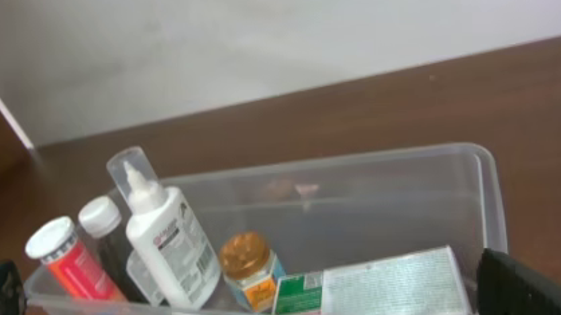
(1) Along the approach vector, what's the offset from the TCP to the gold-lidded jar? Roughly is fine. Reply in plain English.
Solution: The gold-lidded jar: 17 centimeters.
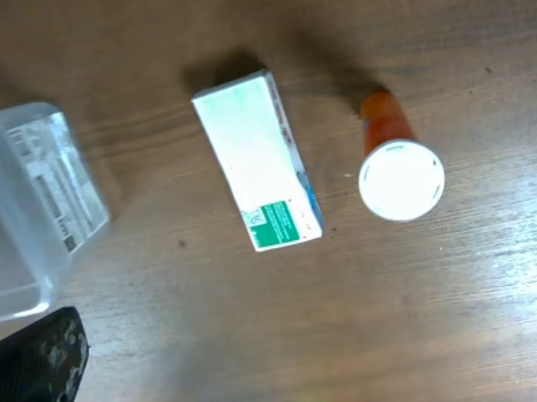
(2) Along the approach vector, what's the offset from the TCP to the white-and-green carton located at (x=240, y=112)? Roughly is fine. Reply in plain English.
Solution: The white-and-green carton: 21 centimeters.
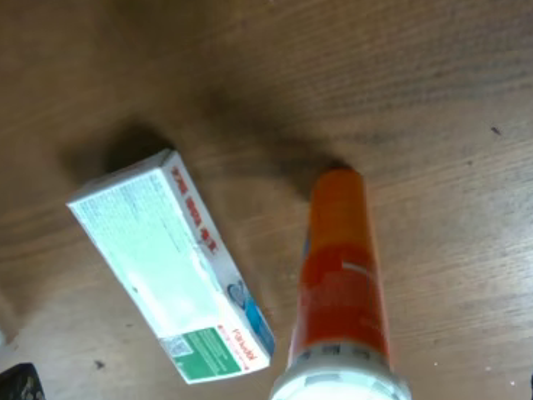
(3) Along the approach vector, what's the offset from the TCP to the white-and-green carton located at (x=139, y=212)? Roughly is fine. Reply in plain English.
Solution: The white-and-green carton: 12 centimeters.
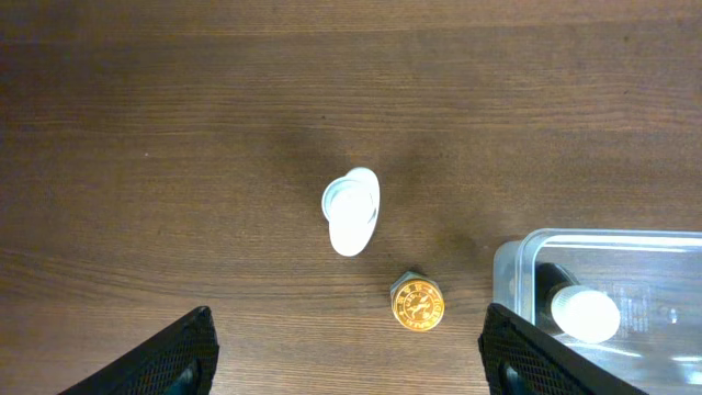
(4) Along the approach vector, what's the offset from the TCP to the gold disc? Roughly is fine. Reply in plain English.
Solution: The gold disc: 14 centimeters.
